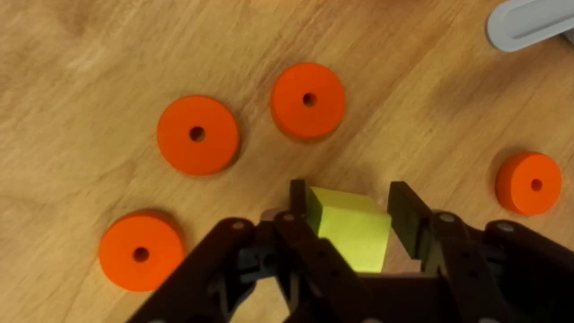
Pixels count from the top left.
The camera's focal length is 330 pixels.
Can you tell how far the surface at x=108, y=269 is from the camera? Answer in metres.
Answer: I'd estimate 0.147 m.
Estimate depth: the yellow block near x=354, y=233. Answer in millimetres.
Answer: Its depth is about 143 mm.
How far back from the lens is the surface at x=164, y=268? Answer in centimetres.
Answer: 15.1 cm, roughly.
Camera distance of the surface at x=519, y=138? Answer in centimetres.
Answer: I'd say 19.6 cm.
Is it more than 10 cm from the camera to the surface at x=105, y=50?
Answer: yes
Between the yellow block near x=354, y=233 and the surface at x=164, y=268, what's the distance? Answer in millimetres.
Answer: Around 87 mm.
